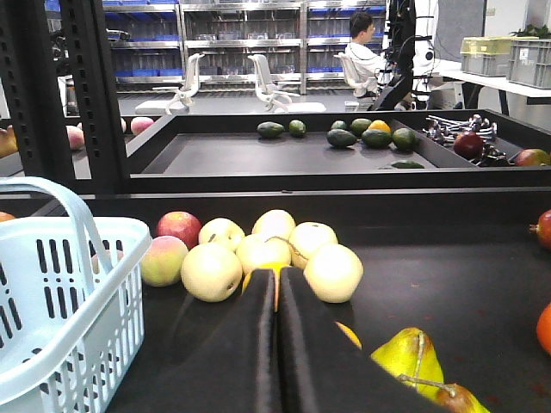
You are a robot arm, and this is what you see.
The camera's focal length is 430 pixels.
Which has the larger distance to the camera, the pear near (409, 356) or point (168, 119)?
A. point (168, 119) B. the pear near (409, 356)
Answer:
A.
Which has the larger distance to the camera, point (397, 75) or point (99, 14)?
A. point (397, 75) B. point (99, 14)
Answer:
A.
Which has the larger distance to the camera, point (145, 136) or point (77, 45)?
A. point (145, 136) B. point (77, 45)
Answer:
A.
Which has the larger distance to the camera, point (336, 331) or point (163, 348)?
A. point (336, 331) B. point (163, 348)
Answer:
B.
